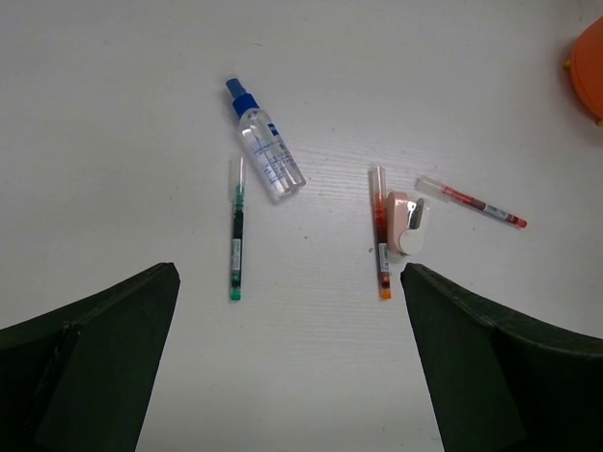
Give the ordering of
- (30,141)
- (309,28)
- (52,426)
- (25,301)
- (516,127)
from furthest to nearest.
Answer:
(516,127), (309,28), (30,141), (25,301), (52,426)

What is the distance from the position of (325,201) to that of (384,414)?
0.724 feet

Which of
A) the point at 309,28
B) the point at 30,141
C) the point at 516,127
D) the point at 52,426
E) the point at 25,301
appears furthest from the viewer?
the point at 516,127

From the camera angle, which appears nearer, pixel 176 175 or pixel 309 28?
pixel 176 175

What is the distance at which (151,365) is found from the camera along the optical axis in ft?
0.413

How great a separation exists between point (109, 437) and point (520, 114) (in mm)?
523

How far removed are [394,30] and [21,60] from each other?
1.276 feet

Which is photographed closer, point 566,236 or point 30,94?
point 30,94

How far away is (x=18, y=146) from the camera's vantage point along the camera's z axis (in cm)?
33.9

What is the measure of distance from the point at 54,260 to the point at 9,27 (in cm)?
22.5

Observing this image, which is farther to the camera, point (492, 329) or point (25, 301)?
point (25, 301)

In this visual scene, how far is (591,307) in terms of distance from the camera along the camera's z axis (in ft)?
1.437

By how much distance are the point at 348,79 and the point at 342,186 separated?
12.4cm

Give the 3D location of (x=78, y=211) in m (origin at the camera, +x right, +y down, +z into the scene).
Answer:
(-0.202, -0.013, 0.341)

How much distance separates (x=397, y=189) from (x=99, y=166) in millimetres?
298

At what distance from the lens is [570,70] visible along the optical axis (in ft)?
1.546

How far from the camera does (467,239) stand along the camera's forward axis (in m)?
0.418

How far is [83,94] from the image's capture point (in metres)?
0.359

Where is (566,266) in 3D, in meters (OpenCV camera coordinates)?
(0.315, 0.048, 0.440)

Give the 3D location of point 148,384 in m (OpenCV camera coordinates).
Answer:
(-0.050, 0.052, 0.122)

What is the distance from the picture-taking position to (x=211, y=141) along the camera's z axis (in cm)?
37.7

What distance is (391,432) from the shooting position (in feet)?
1.203

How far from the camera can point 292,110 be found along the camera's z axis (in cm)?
40.0
